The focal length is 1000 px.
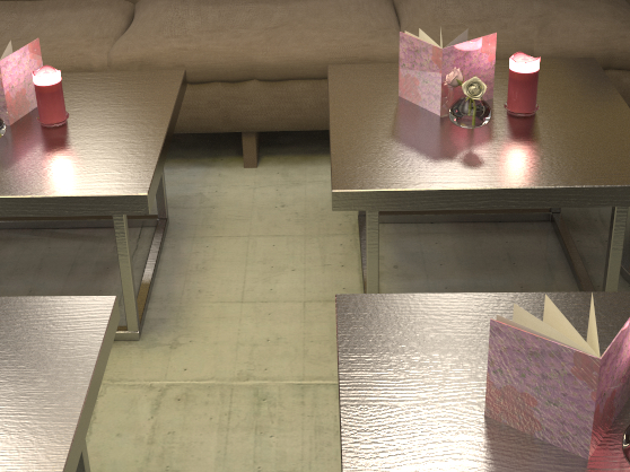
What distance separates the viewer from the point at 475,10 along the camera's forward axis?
2840 mm

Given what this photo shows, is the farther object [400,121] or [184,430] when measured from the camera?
[400,121]

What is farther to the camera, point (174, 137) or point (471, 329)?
point (174, 137)

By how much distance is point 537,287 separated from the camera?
2384mm

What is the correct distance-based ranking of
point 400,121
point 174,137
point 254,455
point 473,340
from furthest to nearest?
point 174,137 > point 400,121 > point 254,455 > point 473,340

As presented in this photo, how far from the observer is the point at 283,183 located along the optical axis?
2.84 m

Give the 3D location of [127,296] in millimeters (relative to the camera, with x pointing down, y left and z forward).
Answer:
(131, 408, 2165)

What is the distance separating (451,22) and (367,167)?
3.01 ft

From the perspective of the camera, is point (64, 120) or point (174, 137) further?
point (174, 137)

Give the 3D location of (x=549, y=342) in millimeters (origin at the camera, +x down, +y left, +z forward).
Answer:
(130, -288, 1283)

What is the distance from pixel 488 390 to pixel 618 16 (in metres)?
1.72

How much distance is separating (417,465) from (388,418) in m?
0.09

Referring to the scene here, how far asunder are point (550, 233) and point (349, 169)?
2.56ft

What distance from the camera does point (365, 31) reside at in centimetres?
275

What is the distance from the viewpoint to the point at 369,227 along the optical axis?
2.07 meters

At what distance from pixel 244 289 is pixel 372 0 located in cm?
109

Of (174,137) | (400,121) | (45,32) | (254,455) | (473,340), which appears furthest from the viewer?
(174,137)

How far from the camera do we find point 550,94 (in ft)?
7.58

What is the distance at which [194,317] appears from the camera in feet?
7.54

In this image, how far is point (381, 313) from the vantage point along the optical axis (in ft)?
5.26

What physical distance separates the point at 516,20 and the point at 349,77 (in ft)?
2.01

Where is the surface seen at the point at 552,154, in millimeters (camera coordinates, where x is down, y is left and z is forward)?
(-167, -478, 2058)

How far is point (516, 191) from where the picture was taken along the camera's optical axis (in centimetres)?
195
